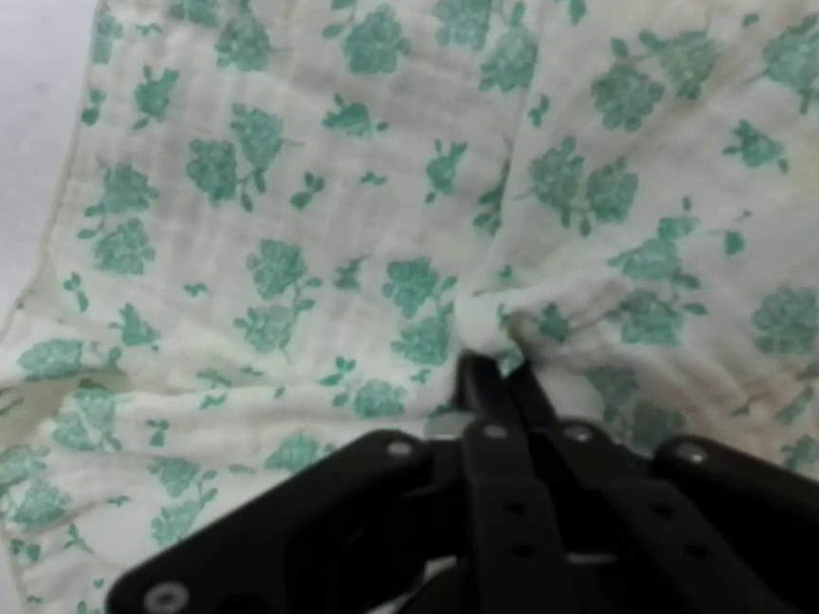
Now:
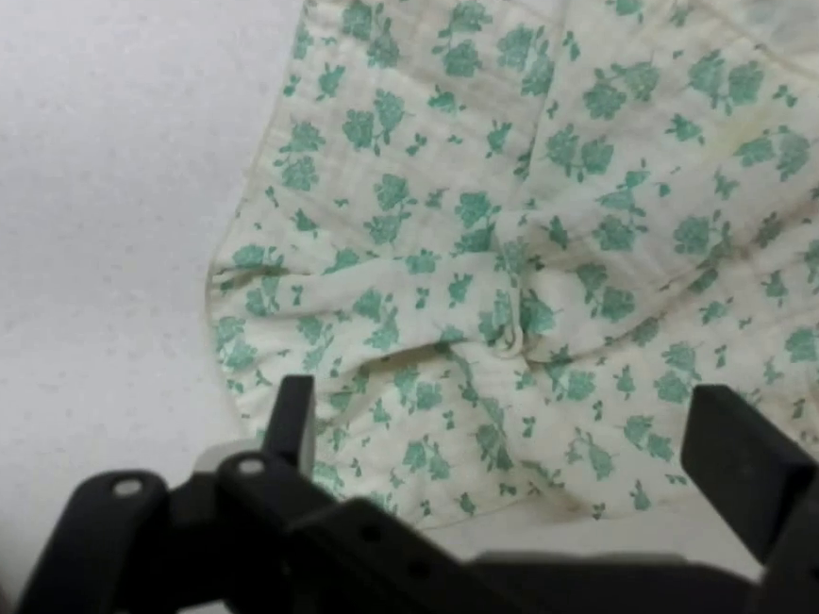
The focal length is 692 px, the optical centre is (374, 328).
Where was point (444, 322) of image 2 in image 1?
hidden
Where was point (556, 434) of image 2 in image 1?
out of view
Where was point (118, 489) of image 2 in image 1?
on the gripper
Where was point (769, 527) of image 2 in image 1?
on the gripper
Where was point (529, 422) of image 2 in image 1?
hidden
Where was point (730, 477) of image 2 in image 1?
on the gripper
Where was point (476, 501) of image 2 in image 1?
out of view
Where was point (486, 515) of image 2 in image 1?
out of view
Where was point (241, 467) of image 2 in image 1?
on the gripper
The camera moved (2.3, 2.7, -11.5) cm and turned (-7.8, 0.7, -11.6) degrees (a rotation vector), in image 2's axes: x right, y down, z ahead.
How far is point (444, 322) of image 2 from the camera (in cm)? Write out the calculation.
In image 1: hidden, so can't triangulate
Depth ≈ 29.5 cm
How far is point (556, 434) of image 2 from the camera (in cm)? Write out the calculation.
In image 1: out of view, so can't triangulate
Depth ≈ 31.9 cm
